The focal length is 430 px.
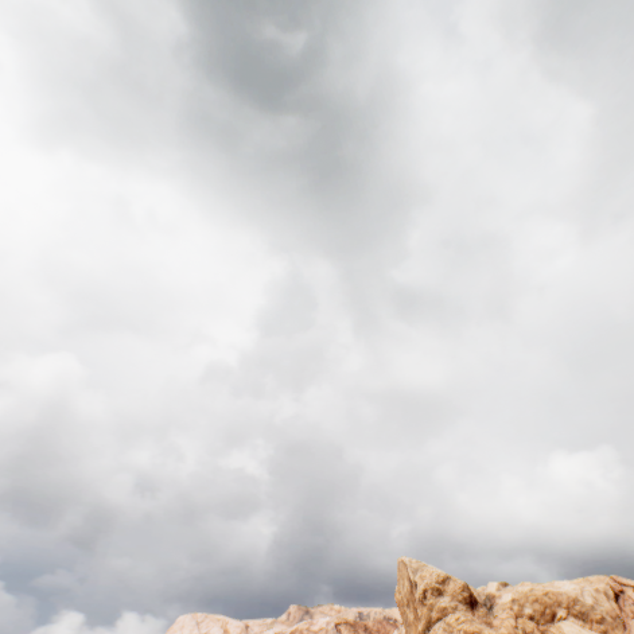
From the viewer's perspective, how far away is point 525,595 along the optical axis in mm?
62918

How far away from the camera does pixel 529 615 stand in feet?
200

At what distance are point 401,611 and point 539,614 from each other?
22.7m

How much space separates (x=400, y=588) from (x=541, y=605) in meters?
23.4

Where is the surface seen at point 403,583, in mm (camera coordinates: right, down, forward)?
(16061, 49226, 71618)

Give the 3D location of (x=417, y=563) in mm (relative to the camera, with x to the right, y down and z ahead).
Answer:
(18504, 45246, 70913)

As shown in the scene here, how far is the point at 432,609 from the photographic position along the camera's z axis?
61.9 m

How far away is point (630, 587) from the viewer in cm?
6408

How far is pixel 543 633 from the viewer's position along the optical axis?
57.7 m

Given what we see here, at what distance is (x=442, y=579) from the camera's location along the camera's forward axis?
65299 millimetres

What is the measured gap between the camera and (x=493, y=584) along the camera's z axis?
69.7 meters

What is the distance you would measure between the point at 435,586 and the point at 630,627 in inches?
1143

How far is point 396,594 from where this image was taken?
7292 cm

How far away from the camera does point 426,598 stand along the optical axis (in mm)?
63350

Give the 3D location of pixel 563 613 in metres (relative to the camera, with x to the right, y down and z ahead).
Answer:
(39.36, 48.44, 60.71)
